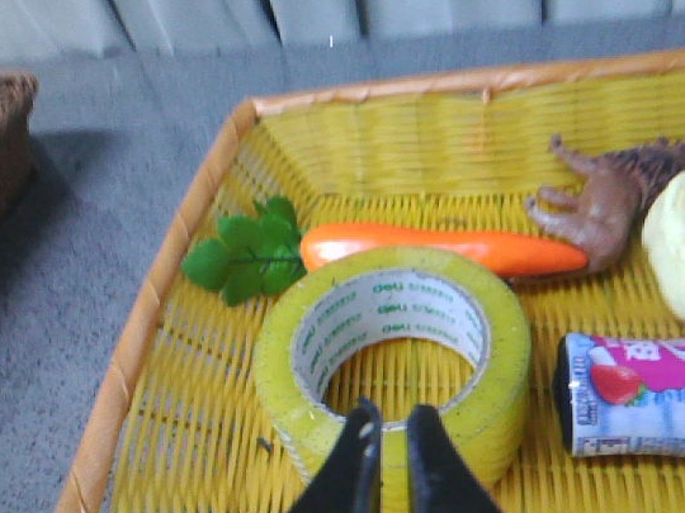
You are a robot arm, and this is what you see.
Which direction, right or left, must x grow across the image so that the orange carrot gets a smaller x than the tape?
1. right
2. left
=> 2
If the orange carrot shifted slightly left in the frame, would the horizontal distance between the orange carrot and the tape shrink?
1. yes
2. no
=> 1
